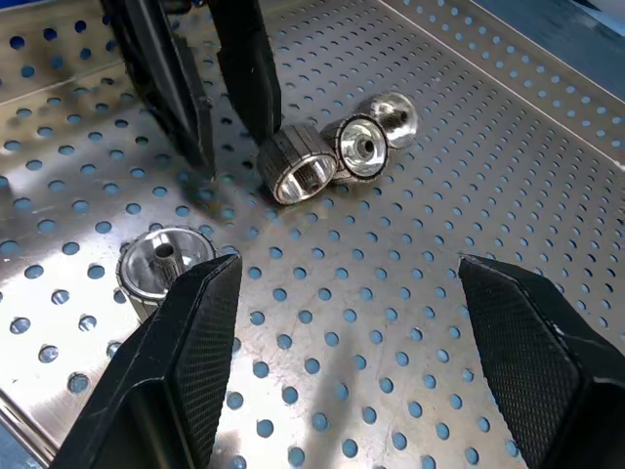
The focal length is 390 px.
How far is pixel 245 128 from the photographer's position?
20.4cm

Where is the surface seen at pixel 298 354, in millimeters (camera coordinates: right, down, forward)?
(-5, 50, 159)

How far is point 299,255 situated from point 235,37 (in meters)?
0.11

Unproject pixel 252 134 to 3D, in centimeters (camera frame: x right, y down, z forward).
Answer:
(-3.0, -5.2, 20.1)

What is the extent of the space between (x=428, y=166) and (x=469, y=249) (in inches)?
2.45

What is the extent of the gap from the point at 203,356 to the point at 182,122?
100 millimetres

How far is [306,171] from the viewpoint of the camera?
193mm

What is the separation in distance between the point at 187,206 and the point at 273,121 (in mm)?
59

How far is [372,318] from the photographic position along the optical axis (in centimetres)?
18.0

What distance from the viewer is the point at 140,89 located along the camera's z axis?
0.15 metres

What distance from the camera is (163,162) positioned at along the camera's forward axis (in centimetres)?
19.0

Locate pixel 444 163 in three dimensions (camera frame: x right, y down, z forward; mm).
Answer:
(90, -47, 259)

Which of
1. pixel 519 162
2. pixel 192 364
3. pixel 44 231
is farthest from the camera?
pixel 519 162

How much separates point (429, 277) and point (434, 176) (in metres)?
0.08

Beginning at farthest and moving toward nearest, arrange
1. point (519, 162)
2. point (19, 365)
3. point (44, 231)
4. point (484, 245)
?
point (519, 162) > point (484, 245) > point (44, 231) > point (19, 365)

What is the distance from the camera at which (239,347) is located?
155 millimetres

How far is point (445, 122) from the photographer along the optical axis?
287 mm

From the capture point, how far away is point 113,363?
0.203 ft

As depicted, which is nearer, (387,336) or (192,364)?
(192,364)

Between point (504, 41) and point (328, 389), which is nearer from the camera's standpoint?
point (328, 389)

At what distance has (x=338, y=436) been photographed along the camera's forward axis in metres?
0.15

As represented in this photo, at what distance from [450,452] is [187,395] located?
0.447ft
